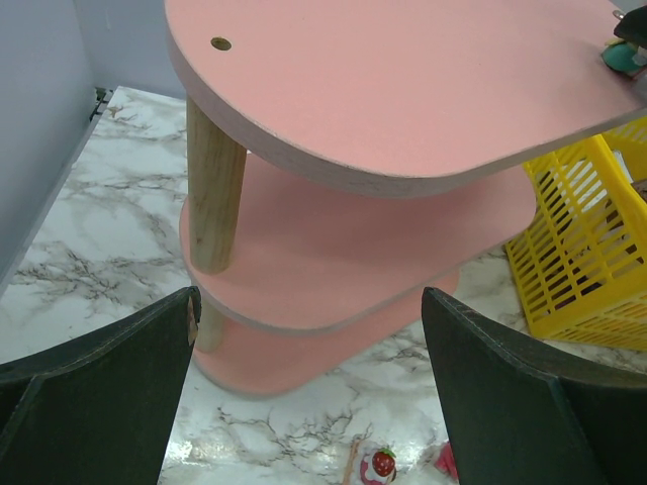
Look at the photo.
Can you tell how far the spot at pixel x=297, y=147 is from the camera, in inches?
5.7 in
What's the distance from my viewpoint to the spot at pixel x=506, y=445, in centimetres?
8.0 cm
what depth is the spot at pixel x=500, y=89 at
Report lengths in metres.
0.210 m
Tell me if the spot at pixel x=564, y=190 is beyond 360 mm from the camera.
Yes
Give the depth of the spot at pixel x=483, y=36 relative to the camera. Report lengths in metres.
0.237 m
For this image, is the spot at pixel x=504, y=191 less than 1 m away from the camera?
Yes
